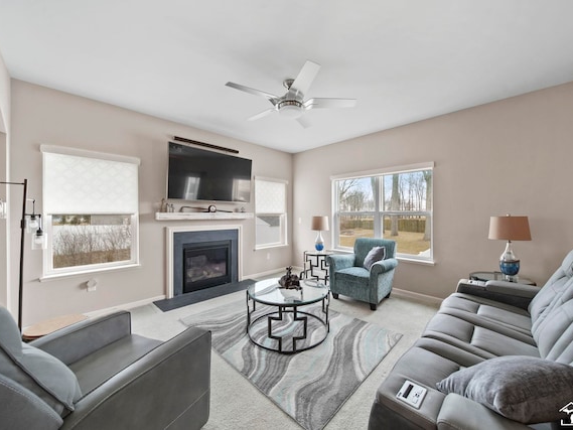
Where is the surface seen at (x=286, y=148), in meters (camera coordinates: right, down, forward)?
(0.02, -1.35, 5.08)

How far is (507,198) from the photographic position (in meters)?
2.84

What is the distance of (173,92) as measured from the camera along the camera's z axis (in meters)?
2.88

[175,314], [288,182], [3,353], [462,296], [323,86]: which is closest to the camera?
[3,353]

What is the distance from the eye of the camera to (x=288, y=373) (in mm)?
1971

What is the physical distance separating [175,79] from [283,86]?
1105 millimetres

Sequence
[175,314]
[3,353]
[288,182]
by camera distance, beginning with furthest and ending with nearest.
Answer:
[288,182]
[175,314]
[3,353]

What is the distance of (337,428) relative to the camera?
4.80 feet

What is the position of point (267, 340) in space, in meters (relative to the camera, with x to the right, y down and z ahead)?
(-0.18, 1.23, 2.44)

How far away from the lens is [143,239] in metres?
3.53

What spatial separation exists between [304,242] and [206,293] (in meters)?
2.19

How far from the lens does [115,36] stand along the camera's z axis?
6.63ft

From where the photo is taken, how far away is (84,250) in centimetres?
315

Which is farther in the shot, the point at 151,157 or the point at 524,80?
the point at 151,157

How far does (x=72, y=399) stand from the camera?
2.99ft

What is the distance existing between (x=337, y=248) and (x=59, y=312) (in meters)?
3.98

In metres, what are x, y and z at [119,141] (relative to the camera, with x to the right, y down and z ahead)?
(-2.14, -0.95, 3.31)

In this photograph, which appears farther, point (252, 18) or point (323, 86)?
point (323, 86)

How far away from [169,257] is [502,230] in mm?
4157

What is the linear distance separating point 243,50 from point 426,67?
1685 millimetres

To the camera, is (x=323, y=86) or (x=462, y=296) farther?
(x=323, y=86)

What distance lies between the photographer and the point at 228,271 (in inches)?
174

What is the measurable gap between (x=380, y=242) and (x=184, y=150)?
3.26 m
